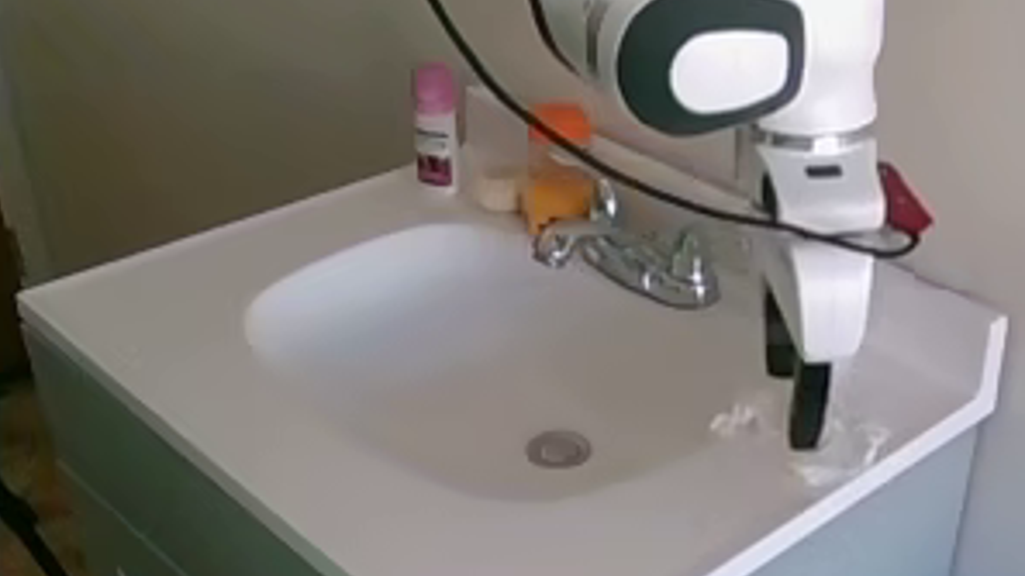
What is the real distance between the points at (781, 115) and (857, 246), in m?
0.088
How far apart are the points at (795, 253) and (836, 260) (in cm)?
2.4
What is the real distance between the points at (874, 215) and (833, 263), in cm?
3.6
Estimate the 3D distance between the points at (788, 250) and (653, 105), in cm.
11.7
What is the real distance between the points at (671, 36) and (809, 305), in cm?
17.4
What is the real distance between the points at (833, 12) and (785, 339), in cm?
26.6
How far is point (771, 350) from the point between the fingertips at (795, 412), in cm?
5.0
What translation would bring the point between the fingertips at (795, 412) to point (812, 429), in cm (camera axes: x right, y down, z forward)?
0.8, 1.3, -5.1
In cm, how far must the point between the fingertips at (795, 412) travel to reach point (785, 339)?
5.4
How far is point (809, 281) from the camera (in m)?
0.789
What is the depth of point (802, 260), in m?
0.786
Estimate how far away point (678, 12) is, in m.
0.715
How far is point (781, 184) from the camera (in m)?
0.787
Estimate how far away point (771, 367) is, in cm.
97.6
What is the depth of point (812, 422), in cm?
89.7
